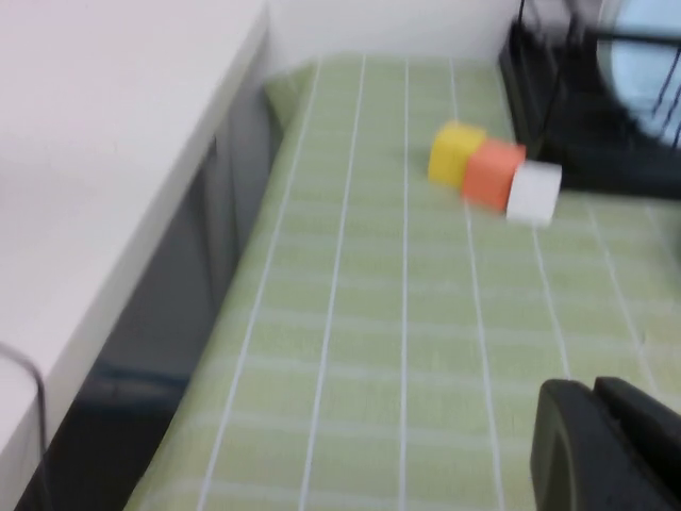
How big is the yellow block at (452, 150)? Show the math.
True span ≈ 5.2 cm
Opposite edges: (437, 181), (466, 125)
Apparent span = √((466 - 437)² + (181 - 125)²) = 63 px
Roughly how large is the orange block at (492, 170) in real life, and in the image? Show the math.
True span ≈ 5.2 cm
Opposite edges: (482, 204), (502, 142)
Apparent span = √((502 - 482)² + (204 - 142)²) = 65 px
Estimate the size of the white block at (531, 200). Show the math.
True span ≈ 4.7 cm
Opposite edges: (527, 222), (540, 162)
Apparent span = √((540 - 527)² + (222 - 162)²) = 61 px
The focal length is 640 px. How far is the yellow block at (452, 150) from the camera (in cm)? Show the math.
Distance = focal length × true span / apparent span = 640 × 5.2 / 63 = 52.8 cm
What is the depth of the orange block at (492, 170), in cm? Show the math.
Distance = focal length × true span / apparent span = 640 × 5.2 / 65 = 51.2 cm
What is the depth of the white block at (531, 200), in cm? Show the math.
Distance = focal length × true span / apparent span = 640 × 4.7 / 61 = 49.3 cm
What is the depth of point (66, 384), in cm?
35.6
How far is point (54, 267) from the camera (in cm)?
40.9
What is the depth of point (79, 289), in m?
0.394
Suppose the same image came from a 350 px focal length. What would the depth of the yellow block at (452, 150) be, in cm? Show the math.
Distance = focal length × true span / apparent span = 350 × 5.2 / 63 = 28.9 cm
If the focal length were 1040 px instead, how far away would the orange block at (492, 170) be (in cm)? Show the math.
Distance = focal length × true span / apparent span = 1040 × 5.2 / 65 = 83.2 cm
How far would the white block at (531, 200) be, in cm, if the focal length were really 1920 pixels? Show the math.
Distance = focal length × true span / apparent span = 1920 × 4.7 / 61 = 147.9 cm
